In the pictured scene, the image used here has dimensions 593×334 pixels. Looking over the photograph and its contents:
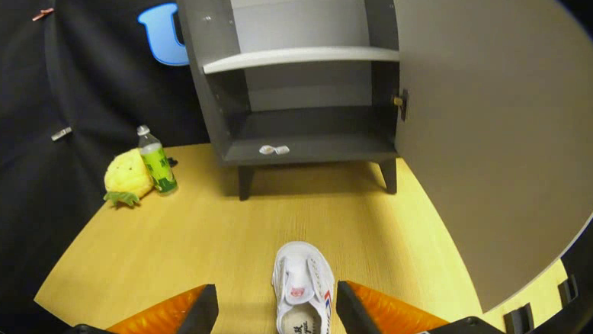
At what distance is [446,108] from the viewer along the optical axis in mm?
247

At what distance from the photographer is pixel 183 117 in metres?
0.755

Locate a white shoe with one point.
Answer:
(303, 303)

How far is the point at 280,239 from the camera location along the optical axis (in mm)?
447

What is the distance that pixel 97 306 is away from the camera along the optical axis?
277mm

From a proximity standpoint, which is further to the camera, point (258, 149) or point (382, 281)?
point (258, 149)

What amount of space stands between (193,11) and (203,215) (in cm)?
50.2

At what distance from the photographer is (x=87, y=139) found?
656mm

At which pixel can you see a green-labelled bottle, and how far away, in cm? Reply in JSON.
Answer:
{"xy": [157, 161], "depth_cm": 55.7}

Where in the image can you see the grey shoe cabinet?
[301,52]

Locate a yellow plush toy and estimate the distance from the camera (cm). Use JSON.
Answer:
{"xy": [126, 179], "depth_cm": 55.0}

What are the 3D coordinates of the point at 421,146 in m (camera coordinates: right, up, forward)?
(0.189, 0.037, 0.333)

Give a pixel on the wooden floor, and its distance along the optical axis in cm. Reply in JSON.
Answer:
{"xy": [209, 234], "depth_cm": 47.1}

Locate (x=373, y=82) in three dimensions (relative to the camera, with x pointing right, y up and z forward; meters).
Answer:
(0.214, 0.266, 0.618)

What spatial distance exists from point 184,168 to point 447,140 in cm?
73.7

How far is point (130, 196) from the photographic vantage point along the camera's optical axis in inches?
21.62

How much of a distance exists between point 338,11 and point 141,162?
72.8 cm

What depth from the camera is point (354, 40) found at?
1.933ft

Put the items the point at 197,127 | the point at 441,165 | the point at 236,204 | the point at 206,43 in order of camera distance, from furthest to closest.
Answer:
the point at 197,127
the point at 236,204
the point at 206,43
the point at 441,165

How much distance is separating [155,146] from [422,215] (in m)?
0.650

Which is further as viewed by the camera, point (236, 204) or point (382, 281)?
point (236, 204)

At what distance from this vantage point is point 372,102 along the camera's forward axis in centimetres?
66.3
